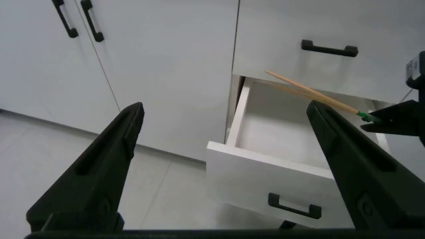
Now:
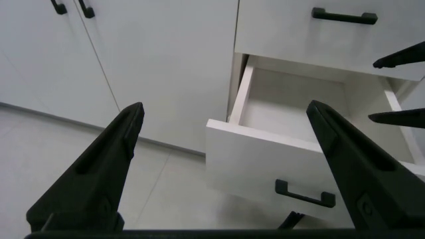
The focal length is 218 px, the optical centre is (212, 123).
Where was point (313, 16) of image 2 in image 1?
[302, 47]
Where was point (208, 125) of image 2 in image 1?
[208, 146]
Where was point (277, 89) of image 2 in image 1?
[273, 103]
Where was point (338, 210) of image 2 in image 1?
[324, 221]
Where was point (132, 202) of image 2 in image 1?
[136, 208]
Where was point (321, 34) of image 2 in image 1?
[311, 62]
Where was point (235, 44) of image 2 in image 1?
[233, 67]
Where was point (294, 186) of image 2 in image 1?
[284, 200]
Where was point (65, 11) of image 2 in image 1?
[76, 34]
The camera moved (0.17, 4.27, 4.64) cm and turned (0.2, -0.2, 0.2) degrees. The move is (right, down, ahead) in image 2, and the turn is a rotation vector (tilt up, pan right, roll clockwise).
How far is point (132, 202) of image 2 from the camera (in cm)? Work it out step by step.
Match in image 1: (136, 208)
Lens distortion: small
Without the rotation = (136, 208) rotated by (-0.2, 0.2, -0.2) degrees = (137, 209)
Parallax in y = 209 - 202 = 7 px, too small to triangulate
Estimated depth ≈ 77.3 cm
